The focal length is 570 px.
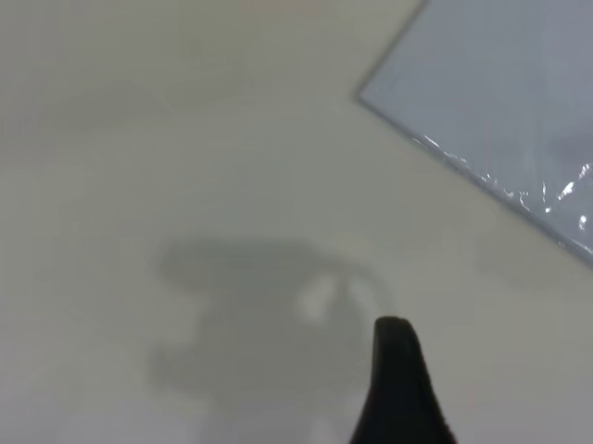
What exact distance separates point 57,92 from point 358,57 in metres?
0.204

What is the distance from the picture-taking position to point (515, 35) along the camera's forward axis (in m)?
0.403

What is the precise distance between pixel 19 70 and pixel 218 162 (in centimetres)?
14.6

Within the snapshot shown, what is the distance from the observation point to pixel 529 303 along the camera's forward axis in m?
0.377

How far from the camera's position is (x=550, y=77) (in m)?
0.399

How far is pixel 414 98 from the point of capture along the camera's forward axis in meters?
0.393

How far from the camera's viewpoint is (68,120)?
38.1 centimetres

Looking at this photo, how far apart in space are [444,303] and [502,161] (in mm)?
106

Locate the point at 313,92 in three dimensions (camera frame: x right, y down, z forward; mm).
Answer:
(7, -94, 391)

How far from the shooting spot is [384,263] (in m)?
0.377

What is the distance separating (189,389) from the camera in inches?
14.22

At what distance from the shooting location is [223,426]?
35.9cm

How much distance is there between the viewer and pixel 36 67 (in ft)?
1.263

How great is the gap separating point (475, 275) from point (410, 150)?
9.5 cm

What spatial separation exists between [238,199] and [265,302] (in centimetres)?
7.1

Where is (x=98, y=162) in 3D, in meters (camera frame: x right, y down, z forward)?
(-0.135, -0.044, 0.378)

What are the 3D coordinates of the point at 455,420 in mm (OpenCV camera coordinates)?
(98, 123, 366)

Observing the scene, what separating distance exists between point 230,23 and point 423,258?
20.9 cm
